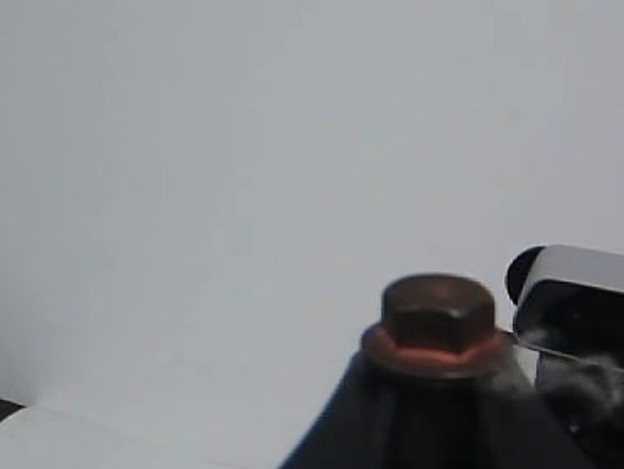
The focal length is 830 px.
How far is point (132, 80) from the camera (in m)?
0.64
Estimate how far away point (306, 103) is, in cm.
61.5
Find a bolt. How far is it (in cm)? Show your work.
Location: (437, 318)
Opposite edges: (381, 308), (495, 315)
Size in pixels = √((495 - 381)² + (315 - 308)²) = 114 px
True size ≈ 1.5 cm
Distance = focal length · true size / size in pixels = 830 · 1.5 / 114 = 10.9 cm
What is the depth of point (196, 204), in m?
0.66
